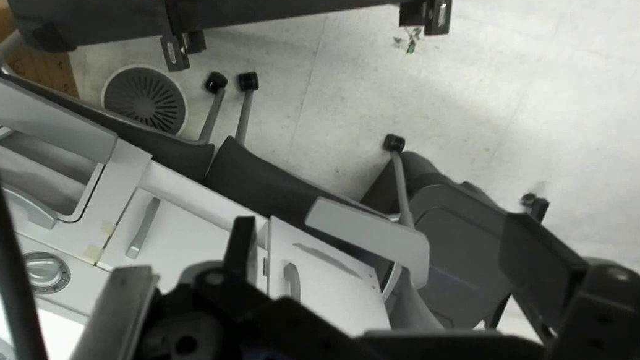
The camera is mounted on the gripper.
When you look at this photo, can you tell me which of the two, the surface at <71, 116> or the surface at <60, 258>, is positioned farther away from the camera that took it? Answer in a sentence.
The more distant is the surface at <71, 116>.

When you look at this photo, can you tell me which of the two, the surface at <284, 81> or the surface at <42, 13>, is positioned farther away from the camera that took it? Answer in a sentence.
The more distant is the surface at <284, 81>.

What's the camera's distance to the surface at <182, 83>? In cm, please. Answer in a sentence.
Its depth is about 126 cm.

